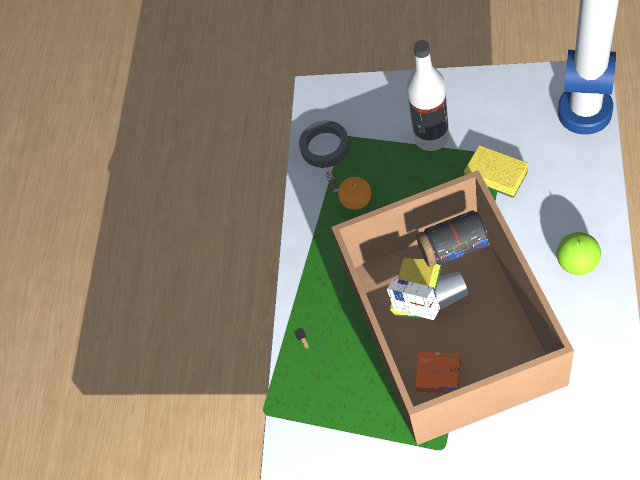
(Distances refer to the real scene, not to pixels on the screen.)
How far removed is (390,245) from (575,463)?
0.546m

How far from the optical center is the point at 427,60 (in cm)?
187.7

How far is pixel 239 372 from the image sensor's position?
272.1 centimetres

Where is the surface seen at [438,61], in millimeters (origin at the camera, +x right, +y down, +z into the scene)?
(378, -570, 3126)

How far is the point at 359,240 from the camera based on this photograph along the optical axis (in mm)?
1907

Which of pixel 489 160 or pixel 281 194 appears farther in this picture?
pixel 281 194

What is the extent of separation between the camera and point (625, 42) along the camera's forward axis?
3043 mm

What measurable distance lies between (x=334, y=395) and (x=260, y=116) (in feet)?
4.786

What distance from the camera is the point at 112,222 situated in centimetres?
303.3

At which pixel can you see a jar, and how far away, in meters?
[452, 238], 1.791 meters

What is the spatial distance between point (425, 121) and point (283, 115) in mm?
1174

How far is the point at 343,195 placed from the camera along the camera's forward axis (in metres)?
2.020

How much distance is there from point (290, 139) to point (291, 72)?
1076mm

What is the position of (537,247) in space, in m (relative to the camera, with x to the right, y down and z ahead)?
(0.434, 0.015, 1.951)

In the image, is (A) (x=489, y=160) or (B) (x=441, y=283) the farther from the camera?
(A) (x=489, y=160)

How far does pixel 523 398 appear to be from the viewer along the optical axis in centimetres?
178.1

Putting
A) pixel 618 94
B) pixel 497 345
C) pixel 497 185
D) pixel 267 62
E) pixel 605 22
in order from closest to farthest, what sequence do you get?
1. pixel 605 22
2. pixel 497 345
3. pixel 497 185
4. pixel 618 94
5. pixel 267 62

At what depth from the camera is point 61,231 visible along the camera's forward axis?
304.8cm
